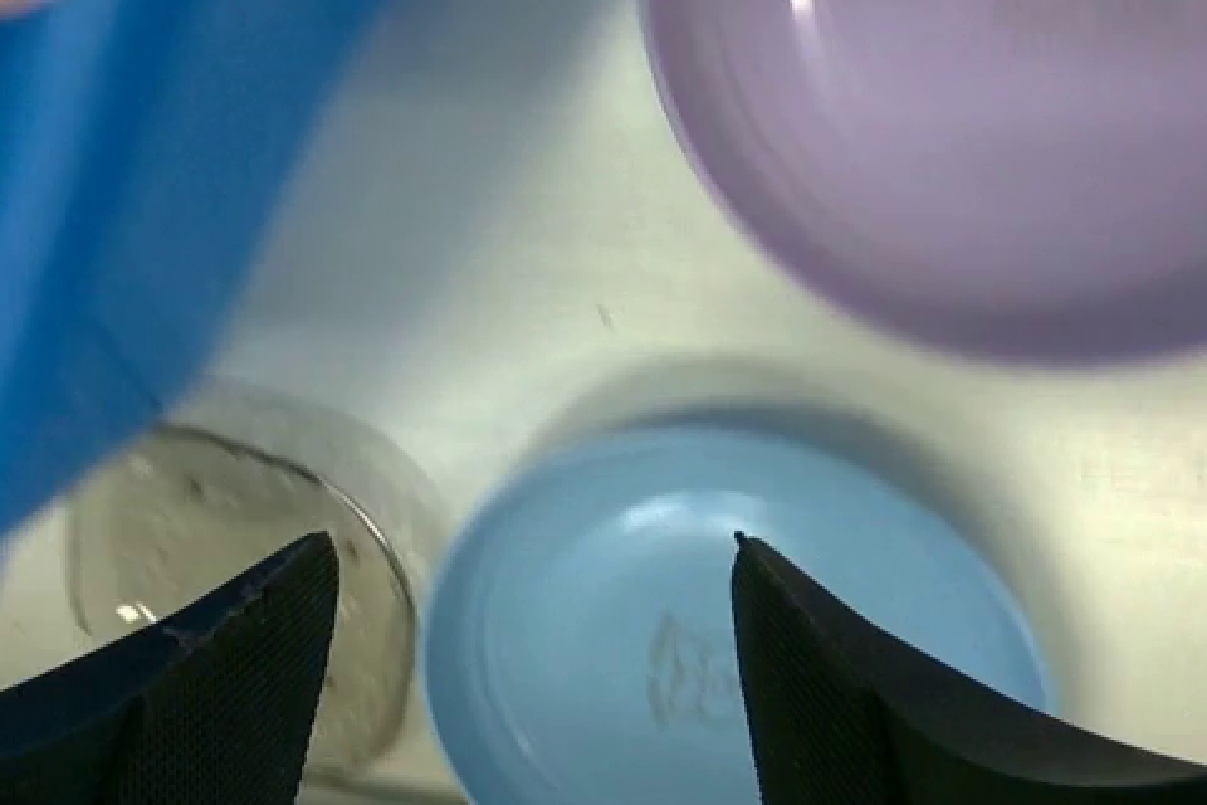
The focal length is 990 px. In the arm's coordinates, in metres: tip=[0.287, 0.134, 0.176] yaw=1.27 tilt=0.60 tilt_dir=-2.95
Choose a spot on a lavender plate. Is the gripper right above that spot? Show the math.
Lavender plate: pixel (1027, 84)
Going straight down, the gripper lands at: (720, 321)
Offset right in the image ≈ 0.073 m
Offset up in the image ≈ 0.066 m
Image right, in the arm's axes = (cos(yaw), sin(yaw)) = (cos(1.27), sin(1.27)) = (0.296, 0.955)
Image up, in the arm's axes = (-sin(yaw), cos(yaw)) = (-0.955, 0.296)
Move = offset right × image right + offset up × image up = 0.073 × (0.296, 0.955) + 0.066 × (-0.955, 0.296) = (-0.041, 0.089) m
New position = tip + move = (0.287, 0.134) + (-0.041, 0.089) = (0.246, 0.223) m
Distance to move = √((-0.041)² + 0.089²) = 0.098 m
Lined up (within 0.02 m)? 0.098 ≥ 0.02, so no
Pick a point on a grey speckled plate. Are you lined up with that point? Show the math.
Grey speckled plate: pixel (235, 537)
Going straight down, the gripper lands at: (720, 321)
Offset right in the image ≈ -0.179 m
Offset up in the image ≈ -0.097 m
Image right, in the arm's axes = (cos(yaw), sin(yaw)) = (cos(1.27), sin(1.27)) = (0.296, 0.955)
Image up, in the arm's axes = (-sin(yaw), cos(yaw)) = (-0.955, 0.296)
Move = offset right × image right + offset up × image up = -0.179 × (0.296, 0.955) + (-0.097) × (-0.955, 0.296) = (0.040, -0.200) m
New position = tip + move = (0.287, 0.134) + (0.040, -0.200) = (0.327, -0.066) m
Distance to move = √(0.040² + (-0.200)²) = 0.204 m
Lined up (within 0.02 m)? 0.204 ≥ 0.02, so no
